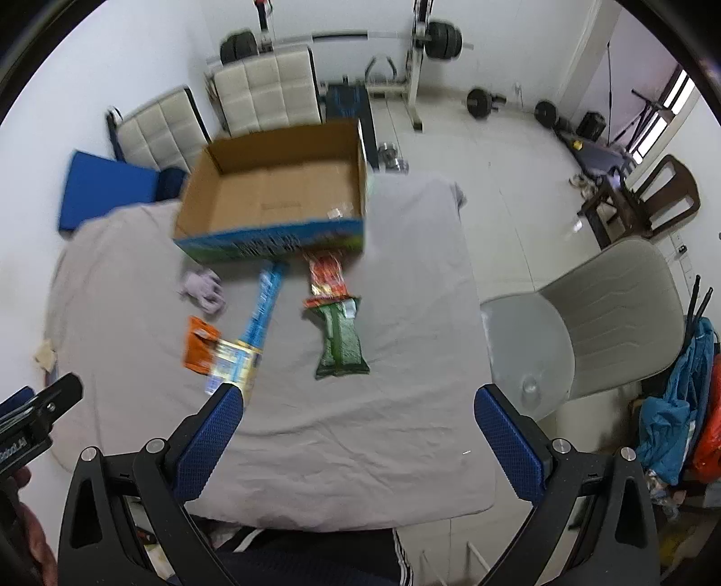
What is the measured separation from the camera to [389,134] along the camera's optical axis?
1575 mm

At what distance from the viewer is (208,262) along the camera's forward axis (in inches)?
17.93

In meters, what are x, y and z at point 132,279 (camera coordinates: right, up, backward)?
(-0.506, 0.056, -0.459)

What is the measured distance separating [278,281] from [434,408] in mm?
325

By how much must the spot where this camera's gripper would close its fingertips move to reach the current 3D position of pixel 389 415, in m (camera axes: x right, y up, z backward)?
(0.042, -0.129, -0.261)

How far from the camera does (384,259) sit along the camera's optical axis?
47.6 cm

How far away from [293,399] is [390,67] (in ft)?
7.179

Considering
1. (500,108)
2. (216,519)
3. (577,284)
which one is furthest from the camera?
(500,108)

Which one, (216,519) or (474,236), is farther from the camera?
(474,236)

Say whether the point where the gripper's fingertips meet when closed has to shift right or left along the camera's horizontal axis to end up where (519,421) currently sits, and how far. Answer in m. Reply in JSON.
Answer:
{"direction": "right", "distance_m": 0.058}

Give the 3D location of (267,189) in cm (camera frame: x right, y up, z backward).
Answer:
(-19.2, 24.0, -52.0)

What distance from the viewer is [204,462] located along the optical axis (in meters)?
0.078

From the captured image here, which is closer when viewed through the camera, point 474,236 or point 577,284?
point 577,284

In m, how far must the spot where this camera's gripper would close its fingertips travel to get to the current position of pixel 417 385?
0.302

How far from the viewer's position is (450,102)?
5.834 ft

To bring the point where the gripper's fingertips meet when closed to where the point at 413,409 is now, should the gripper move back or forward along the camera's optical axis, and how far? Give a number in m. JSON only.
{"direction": "forward", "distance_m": 0.264}

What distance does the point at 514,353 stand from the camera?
69.3 cm

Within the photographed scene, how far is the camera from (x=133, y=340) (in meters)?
0.415

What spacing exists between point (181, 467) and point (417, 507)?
407mm

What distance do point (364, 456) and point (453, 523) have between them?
0.965 m

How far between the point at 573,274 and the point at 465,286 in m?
0.472

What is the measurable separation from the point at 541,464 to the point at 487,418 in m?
0.041

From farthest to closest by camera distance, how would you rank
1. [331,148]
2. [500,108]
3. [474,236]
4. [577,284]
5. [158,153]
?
[500,108] > [474,236] > [158,153] > [577,284] > [331,148]

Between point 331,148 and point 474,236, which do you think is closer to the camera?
point 331,148

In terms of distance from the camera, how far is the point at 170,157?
819 millimetres

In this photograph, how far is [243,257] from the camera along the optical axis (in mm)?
455

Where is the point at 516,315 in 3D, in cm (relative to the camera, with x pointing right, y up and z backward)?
(46.3, -3.2, -72.9)
